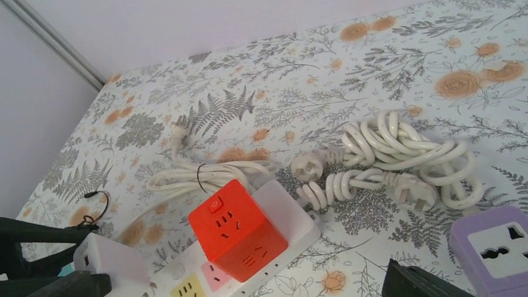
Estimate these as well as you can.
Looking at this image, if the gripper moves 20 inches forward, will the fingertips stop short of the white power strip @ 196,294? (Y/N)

N

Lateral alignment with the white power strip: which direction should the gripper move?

left

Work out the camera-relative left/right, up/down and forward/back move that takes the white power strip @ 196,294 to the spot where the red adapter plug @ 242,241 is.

right: 1.8 inches, up: 2.5 inches, back: 2.3 inches

